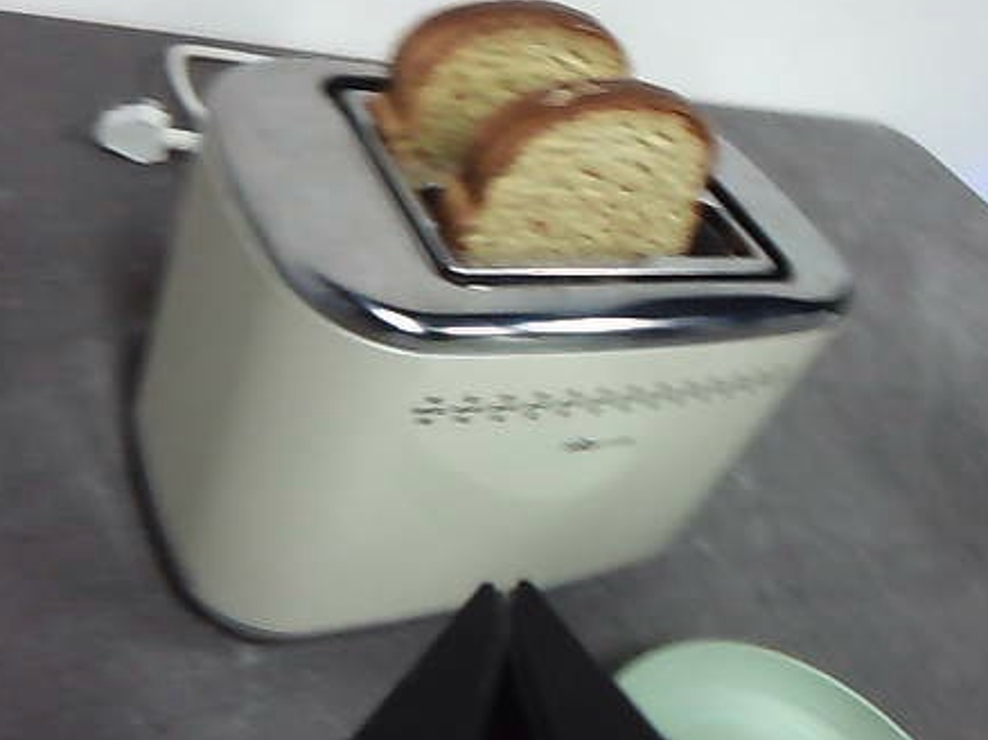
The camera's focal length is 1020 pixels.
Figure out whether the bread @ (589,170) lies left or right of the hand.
right
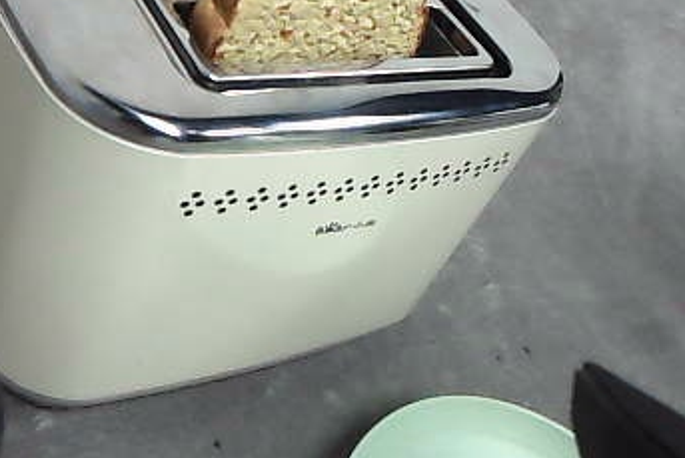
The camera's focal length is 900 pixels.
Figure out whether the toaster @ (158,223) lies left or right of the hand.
left
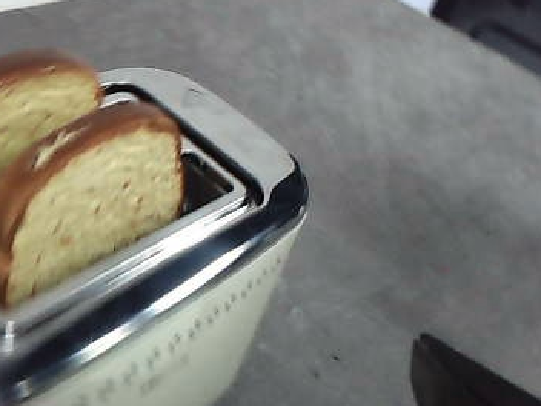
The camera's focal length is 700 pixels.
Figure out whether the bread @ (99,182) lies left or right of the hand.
left
